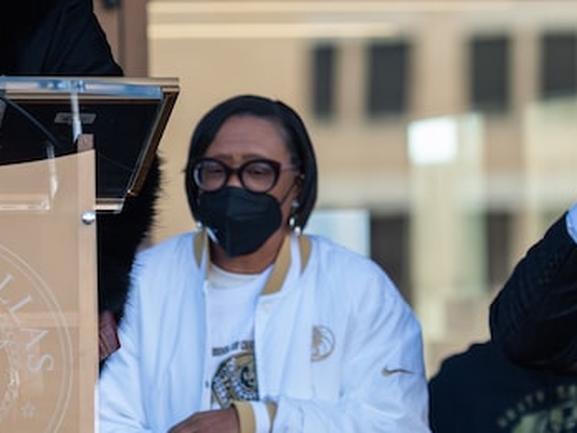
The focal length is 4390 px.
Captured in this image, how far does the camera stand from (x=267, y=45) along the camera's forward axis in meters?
12.8

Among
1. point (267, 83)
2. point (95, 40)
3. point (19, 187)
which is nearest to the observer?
point (19, 187)

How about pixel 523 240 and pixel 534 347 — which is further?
pixel 523 240

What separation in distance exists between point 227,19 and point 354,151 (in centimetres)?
60

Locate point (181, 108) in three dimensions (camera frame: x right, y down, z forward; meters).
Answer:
(-0.31, -0.31, 12.73)

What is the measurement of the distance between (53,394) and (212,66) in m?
6.29

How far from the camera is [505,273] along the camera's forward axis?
13090 millimetres

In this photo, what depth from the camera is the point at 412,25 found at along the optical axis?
1292cm

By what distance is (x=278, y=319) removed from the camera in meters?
9.39

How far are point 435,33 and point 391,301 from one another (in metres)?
3.51

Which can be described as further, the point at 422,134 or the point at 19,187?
the point at 422,134

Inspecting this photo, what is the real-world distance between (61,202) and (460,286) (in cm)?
659

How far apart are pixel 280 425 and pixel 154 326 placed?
818 mm

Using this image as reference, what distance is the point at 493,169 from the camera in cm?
1311

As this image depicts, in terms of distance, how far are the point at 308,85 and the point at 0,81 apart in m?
6.49

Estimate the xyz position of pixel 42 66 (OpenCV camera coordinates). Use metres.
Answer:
(-0.43, -0.26, 7.72)

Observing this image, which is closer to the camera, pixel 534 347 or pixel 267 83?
pixel 534 347

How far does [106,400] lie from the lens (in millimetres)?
9396

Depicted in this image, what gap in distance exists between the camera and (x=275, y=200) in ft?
31.5

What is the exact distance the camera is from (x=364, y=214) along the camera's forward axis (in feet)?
42.7

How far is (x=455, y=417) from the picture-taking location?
1123 centimetres

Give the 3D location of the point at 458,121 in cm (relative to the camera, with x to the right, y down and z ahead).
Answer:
(51, -28, 1310)

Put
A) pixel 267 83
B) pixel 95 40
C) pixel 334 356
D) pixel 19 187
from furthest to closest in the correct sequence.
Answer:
pixel 267 83 → pixel 334 356 → pixel 95 40 → pixel 19 187
